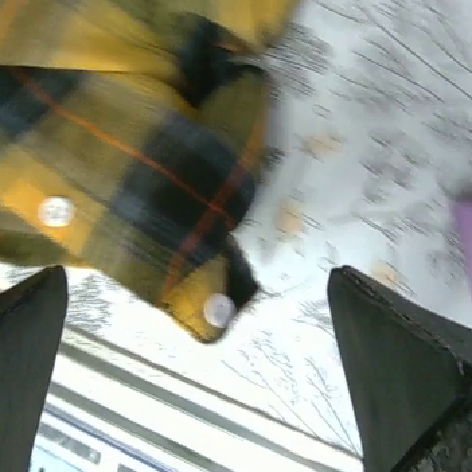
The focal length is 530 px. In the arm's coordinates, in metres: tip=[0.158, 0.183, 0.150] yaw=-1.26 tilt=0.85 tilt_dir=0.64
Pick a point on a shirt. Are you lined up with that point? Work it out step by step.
Shirt: pixel (77, 117)
Going straight down, the gripper lands at: (293, 218)
Offset right in the picture ≈ -0.075 m
Offset up in the picture ≈ 0.049 m
Picture right, in the arm's axes = (cos(yaw), sin(yaw)) = (cos(-1.26), sin(-1.26)) = (0.306, -0.952)
Picture up, in the arm's axes = (-sin(yaw), cos(yaw)) = (0.952, 0.306)
Move = offset right * picture right + offset up * picture up = -0.075 * (0.306, -0.952) + 0.049 * (0.952, 0.306) = (0.024, 0.086) m
New position = tip + move = (0.158, 0.183) + (0.024, 0.086) = (0.182, 0.269) m
Distance to move = sqrt(0.024^2 + 0.086^2) = 0.089 m
Lined up (within 0.02 m)? 0.089 >= 0.02, so no
